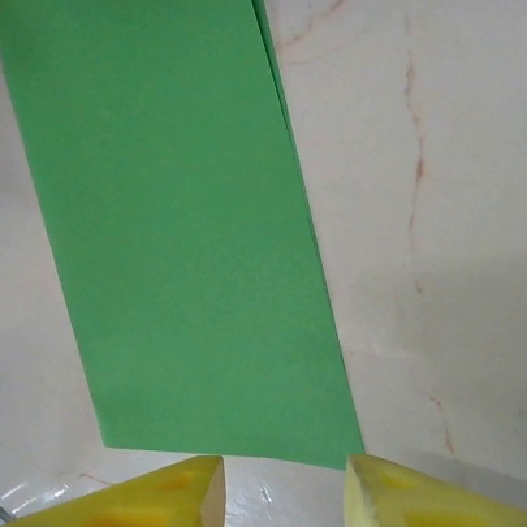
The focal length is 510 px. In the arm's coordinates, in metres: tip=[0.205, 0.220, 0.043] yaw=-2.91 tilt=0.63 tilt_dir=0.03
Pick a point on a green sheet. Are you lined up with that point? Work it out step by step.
Green sheet: pixel (146, 95)
Where the gripper would land if it went straight down: (365, 405)
Offset right in the picture ≈ -0.064 m
Offset up in the picture ≈ 0.068 m
Picture right, in the arm's axes = (cos(yaw), sin(yaw)) = (cos(-2.91), sin(-2.91)) = (-0.973, -0.230)
Picture up, in the arm's axes = (-sin(yaw), cos(yaw)) = (0.230, -0.973)
Move = offset right × picture right + offset up × picture up = -0.064 × (-0.973, -0.230) + 0.068 × (0.230, -0.973) = (0.078, -0.051) m
Target = tip + move = (0.205, 0.220) + (0.078, -0.051) = (0.283, 0.169) m
Distance to move = √(0.078² + (-0.051)²) = 0.093 m
Lined up (within 0.02 m)? 0.093 ≥ 0.02, so no
